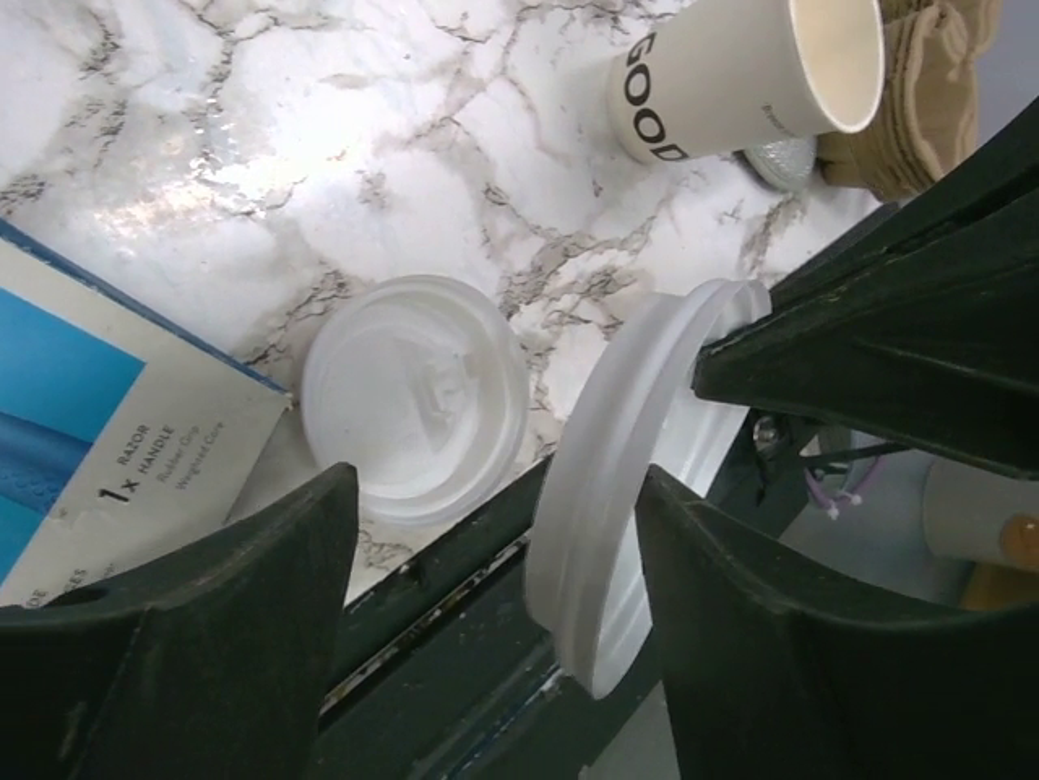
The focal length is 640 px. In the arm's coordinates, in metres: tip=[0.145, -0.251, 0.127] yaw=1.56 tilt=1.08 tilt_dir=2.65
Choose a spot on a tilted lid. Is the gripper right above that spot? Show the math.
Tilted lid: at (616, 488)
Where the gripper would land: (496, 478)
Offset right in the picture: about 0.003 m
Offset up in the picture: about 0.001 m
Picture right, in the arm's axes = (cos(yaw), sin(yaw)) = (cos(1.56), sin(1.56)) = (0.011, 1.000)
Picture up, in the arm's axes = (-sin(yaw), cos(yaw)) = (-1.000, 0.011)
Move = offset right * picture right + offset up * picture up = 0.003 * (0.011, 1.000) + 0.001 * (-1.000, 0.011) = (-0.001, 0.003) m
New position = tip + move = (0.145, -0.251) + (-0.001, 0.003) = (0.144, -0.248) m
Length of the move = sqrt((-0.001)^2 + 0.003^2) = 0.003 m
Lined up (within 0.02 m)? 0.003 < 0.02, so yes
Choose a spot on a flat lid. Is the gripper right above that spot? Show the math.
Flat lid: at (414, 398)
Where the gripper would land: (496, 478)
Offset right in the picture: about 0.036 m, ignoring height (the point only appears left of the landing spot because of the viewpoint)
Offset up in the picture: about 0.021 m
Picture right, in the arm's axes = (cos(yaw), sin(yaw)) = (cos(1.56), sin(1.56)) = (0.011, 1.000)
Picture up, in the arm's axes = (-sin(yaw), cos(yaw)) = (-1.000, 0.011)
Move = offset right * picture right + offset up * picture up = 0.036 * (0.011, 1.000) + 0.021 * (-1.000, 0.011) = (-0.021, 0.036) m
New position = tip + move = (0.145, -0.251) + (-0.021, 0.036) = (0.124, -0.215) m
Length of the move = sqrt((-0.021)^2 + 0.036^2) = 0.042 m
Lined up (within 0.02 m)? 0.042 >= 0.02, so no
